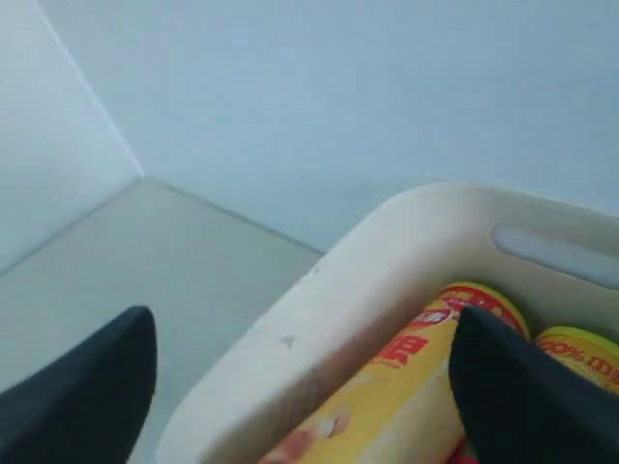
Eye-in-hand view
- Estimate how far from the lens the surface at [234, 191] is.
- 56.5 cm.
- What's the spatial distance between the surface at [571, 171] and the surface at [234, 191]?
- 37.7 cm.
- Which one is less deep in the scene, the surface at [328, 30] or the surface at [190, 297]?
- The surface at [328, 30].
- Straight-line distance, the surface at [65, 323] to the surface at [433, 199]?
- 43.2 cm.
